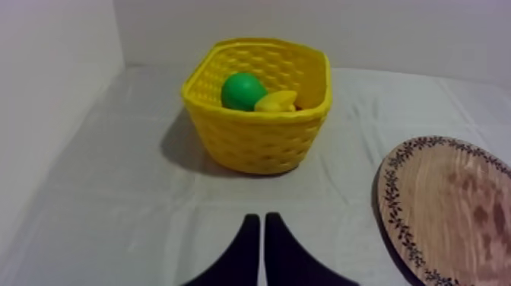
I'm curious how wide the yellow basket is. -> In reality, the yellow basket is 17.1 cm wide.
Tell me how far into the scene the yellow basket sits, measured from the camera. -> The yellow basket is at a depth of 33.9 cm.
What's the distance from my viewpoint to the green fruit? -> The green fruit appears at a camera distance of 42.9 cm.
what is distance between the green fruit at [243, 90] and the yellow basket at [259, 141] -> Measured in 3D, the distance from the green fruit to the yellow basket is 12.0 cm.
